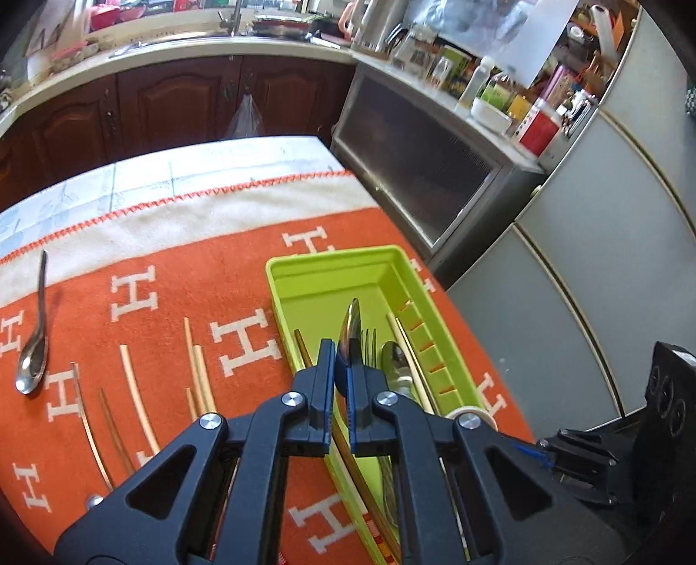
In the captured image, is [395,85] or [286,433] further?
[395,85]

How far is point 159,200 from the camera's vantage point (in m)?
0.236

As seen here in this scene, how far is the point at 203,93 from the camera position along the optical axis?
0.554 m

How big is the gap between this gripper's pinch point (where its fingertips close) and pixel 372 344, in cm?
9.1

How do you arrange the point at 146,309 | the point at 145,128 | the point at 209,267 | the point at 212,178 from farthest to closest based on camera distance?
the point at 145,128, the point at 212,178, the point at 209,267, the point at 146,309

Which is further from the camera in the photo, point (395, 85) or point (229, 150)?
point (395, 85)

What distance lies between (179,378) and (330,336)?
0.123m

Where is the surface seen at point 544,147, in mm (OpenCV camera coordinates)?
(503, -312, 460)

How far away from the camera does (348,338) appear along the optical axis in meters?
0.113

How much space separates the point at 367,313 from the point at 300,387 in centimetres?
14.9

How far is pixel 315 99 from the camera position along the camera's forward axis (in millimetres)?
766

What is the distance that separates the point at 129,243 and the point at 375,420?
257 millimetres

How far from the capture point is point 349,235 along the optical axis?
0.286 metres

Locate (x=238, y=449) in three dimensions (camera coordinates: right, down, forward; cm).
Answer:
(-3.0, 5.2, 6.3)

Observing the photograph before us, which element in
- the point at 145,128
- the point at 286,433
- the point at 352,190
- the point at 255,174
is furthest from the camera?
the point at 145,128

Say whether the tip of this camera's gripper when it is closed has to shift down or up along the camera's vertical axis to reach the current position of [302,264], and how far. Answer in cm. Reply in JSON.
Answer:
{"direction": "up", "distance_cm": 4.2}

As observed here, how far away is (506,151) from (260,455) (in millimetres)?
607

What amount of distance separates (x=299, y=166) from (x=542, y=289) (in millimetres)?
524

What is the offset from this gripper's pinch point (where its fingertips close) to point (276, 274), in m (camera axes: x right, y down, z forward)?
(-0.046, -0.035, 0.058)

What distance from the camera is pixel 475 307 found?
61.5 cm

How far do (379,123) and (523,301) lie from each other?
626mm

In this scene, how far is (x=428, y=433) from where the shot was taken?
0.062 m

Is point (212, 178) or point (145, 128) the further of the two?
point (145, 128)

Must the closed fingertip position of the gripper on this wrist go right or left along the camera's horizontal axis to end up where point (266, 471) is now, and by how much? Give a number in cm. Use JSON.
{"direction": "left", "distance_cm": 1.7}

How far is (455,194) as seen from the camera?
1.886 ft

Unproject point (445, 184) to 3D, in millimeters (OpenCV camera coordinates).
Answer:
(255, -218, 590)

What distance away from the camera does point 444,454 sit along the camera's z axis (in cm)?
6.3
